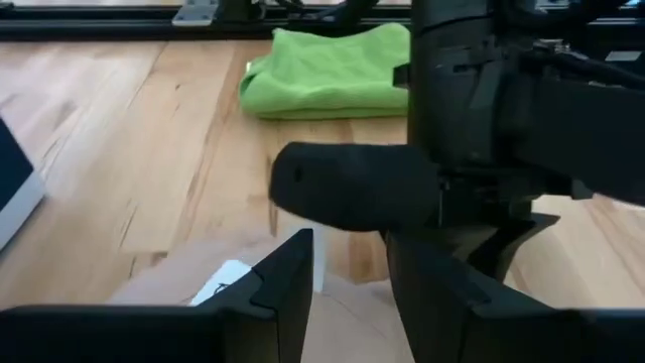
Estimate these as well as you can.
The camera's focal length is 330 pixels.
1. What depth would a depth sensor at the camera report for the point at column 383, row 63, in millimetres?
358
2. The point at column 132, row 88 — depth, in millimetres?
351
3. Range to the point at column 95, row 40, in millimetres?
421
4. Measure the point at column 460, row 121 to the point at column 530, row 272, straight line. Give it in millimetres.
140
